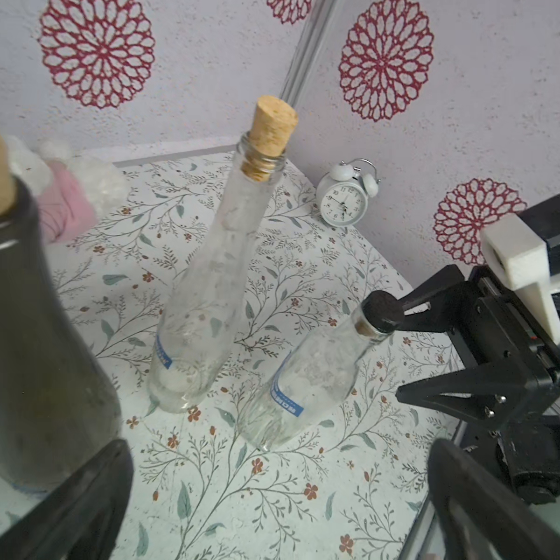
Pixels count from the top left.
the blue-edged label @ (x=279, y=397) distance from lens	11.6 inches
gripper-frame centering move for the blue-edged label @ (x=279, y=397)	left: 0.2 inches, down: 5.5 inches
